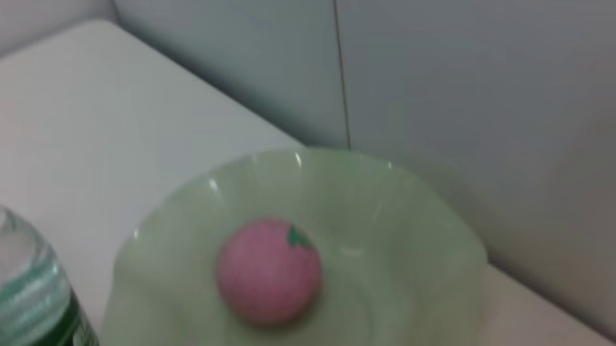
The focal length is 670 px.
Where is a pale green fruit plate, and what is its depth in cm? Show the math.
Position in the image: (403, 262)
Edge pixels: (115, 265), (485, 265)
Apparent size = 485 − 115 = 370 px
Actual size ≈ 21.8 cm
Depth = focal length × actual size / apparent size = 670 × 21.8 / 370 = 39.5 cm
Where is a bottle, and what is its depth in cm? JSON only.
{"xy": [1, 287], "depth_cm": 32.4}
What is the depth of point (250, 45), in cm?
57.9
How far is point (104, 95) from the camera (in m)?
0.666
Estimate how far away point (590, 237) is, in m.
0.367
